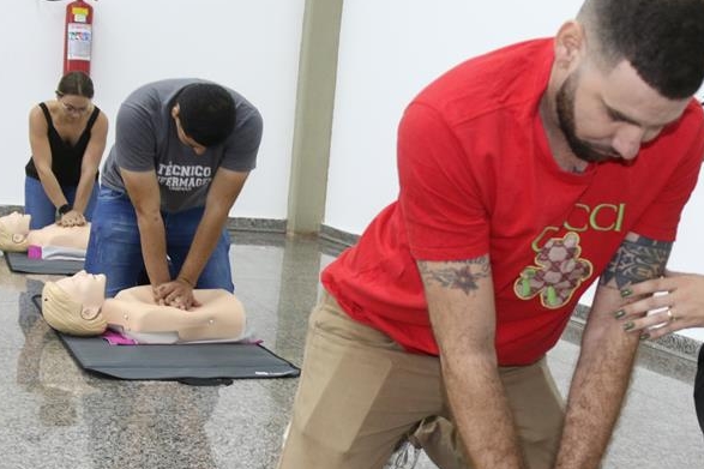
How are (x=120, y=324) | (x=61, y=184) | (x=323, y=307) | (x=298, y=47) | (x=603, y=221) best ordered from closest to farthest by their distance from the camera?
(x=603, y=221) → (x=323, y=307) → (x=120, y=324) → (x=61, y=184) → (x=298, y=47)

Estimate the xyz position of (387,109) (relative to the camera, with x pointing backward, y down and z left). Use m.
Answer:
(-6.00, -0.69, -0.20)

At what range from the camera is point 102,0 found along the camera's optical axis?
6407mm

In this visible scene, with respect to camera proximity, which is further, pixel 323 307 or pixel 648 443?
pixel 648 443

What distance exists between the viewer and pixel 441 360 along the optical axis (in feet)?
4.80

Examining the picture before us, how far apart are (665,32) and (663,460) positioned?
1569 mm

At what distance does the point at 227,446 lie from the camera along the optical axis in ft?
7.58

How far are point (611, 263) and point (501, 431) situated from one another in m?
0.34

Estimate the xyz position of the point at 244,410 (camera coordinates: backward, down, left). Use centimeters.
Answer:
(-260, 43, 26)

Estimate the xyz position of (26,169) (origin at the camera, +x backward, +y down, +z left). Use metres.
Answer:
(-5.24, -0.30, 1.54)

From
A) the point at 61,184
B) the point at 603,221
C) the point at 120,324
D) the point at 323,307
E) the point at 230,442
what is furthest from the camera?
the point at 61,184

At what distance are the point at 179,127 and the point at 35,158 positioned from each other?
2195 mm

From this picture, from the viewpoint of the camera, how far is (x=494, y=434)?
1389mm

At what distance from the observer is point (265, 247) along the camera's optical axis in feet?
20.0

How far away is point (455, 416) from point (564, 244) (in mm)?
295

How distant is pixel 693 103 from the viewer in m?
1.50

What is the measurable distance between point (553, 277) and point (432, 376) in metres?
0.31

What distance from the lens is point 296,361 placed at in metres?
3.20

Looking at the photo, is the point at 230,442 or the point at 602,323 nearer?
the point at 602,323

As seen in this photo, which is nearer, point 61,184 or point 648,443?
point 648,443

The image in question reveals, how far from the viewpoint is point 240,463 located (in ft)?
7.24

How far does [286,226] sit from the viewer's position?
275 inches

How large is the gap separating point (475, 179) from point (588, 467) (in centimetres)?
42
